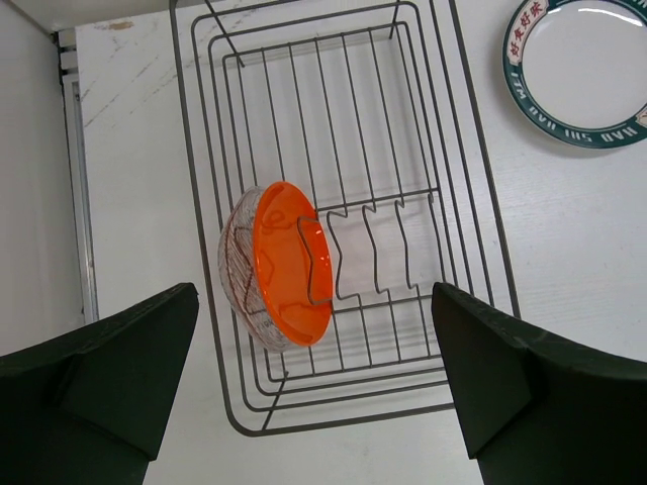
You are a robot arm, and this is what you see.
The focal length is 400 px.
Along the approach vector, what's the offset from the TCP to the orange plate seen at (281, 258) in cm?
Approx. 12.0cm.
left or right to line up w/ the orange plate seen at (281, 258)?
Looks like left.
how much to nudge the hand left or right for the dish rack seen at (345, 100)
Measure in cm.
Around 2.8cm right.
